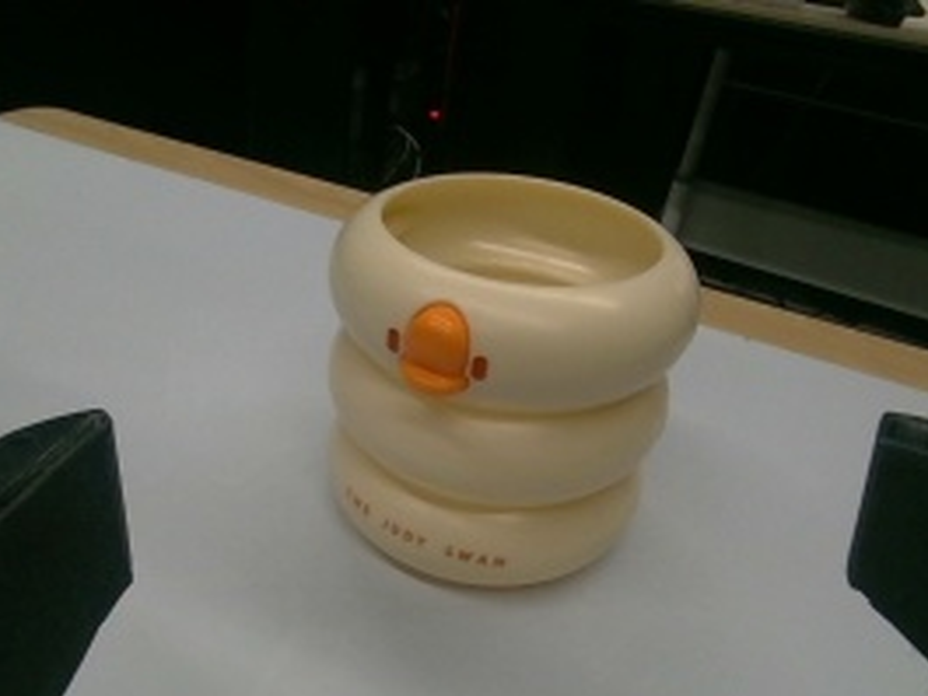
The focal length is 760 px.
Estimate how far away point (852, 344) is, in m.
0.427
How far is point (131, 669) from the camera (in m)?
0.200
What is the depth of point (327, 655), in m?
0.208
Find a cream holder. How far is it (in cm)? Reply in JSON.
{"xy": [516, 292], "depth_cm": 17.6}
